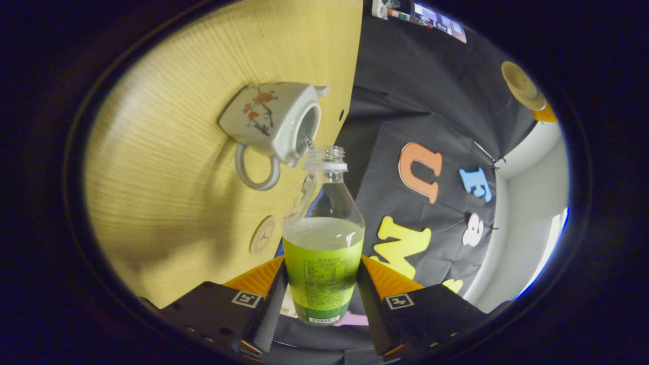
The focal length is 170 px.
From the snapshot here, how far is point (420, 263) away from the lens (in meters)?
0.637

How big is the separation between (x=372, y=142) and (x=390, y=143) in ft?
0.345

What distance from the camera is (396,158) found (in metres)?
0.783

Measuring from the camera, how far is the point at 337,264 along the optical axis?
0.095m

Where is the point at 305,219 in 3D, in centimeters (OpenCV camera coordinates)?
(-1.3, 2.4, 10.4)

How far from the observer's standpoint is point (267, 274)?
9.6 centimetres

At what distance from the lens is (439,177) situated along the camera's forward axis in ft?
2.579

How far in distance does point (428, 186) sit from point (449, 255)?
0.496 meters

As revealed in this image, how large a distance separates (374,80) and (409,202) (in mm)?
866

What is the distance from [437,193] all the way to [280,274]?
0.931 meters

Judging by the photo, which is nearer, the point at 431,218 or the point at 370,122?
the point at 431,218

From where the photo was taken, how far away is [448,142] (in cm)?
86.5

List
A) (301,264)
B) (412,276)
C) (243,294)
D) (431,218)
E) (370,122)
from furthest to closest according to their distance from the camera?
(370,122) > (431,218) > (412,276) > (301,264) > (243,294)

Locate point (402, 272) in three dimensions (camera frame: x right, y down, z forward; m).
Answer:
(0.364, 0.466, 0.617)

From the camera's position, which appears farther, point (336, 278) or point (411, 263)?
point (411, 263)

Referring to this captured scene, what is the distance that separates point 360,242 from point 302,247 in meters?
0.039

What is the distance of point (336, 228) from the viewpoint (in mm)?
100

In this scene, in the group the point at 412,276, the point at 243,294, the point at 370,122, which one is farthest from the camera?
the point at 370,122

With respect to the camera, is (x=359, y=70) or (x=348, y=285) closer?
(x=348, y=285)

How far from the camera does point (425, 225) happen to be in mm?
697

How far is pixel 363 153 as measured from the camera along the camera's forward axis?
0.770 meters

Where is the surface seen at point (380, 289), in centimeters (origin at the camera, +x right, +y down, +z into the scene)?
(3.3, 7.2, 7.8)
